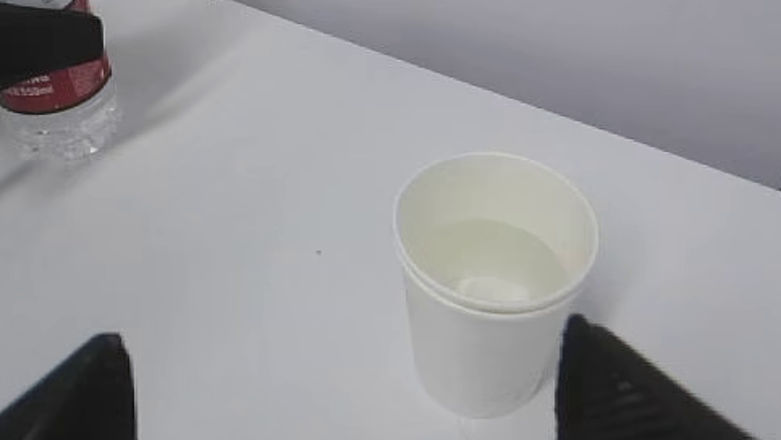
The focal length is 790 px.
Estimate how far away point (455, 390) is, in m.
0.32
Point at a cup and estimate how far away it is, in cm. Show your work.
Position in the image: (495, 228)
Edges: (483, 153), (523, 402)
Apparent size = √((523 - 483)² + (402 - 153)²) = 252 px
Real size ≈ 10.4 cm
Depth = focal length × real size / apparent size = 790 × 10.4 / 252 = 32.6 cm
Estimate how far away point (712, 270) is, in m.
0.38
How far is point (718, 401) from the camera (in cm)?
33.0
